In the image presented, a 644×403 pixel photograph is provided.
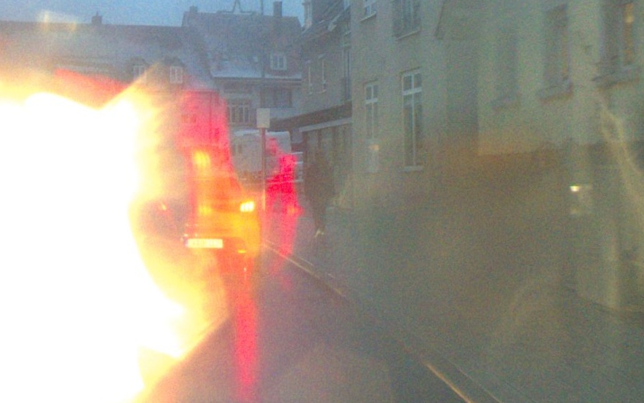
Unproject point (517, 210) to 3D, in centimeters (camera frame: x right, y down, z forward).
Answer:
(293, 12, 1774)

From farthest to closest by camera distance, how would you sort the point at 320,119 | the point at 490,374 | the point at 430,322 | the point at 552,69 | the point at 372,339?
the point at 320,119 → the point at 552,69 → the point at 430,322 → the point at 372,339 → the point at 490,374

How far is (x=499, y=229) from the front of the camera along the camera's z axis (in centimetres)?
1770

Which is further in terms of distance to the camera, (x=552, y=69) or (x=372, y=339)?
(x=552, y=69)

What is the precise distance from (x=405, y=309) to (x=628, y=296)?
220 centimetres

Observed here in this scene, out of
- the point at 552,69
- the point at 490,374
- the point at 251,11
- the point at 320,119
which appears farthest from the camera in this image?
the point at 320,119

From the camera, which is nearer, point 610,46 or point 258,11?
point 610,46

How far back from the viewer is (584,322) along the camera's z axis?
10.8 m

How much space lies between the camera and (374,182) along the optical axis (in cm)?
3380

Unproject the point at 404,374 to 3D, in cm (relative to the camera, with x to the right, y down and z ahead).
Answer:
(60, 120, 868)

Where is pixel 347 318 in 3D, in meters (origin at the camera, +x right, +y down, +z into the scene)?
(0.25, 1.11, 11.86)

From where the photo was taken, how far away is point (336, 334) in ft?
35.8

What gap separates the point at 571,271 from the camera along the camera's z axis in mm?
13654

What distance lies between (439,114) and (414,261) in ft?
38.4

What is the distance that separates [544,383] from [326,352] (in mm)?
2341

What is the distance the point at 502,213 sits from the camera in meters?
17.7

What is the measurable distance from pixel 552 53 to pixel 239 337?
6.56 metres

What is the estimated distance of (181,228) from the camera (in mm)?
15754

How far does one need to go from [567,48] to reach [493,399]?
11.4 meters

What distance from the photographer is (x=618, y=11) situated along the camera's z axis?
52.7 ft

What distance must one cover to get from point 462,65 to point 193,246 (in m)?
13.9

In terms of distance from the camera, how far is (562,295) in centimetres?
1277

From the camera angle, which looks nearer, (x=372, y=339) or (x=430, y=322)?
(x=372, y=339)
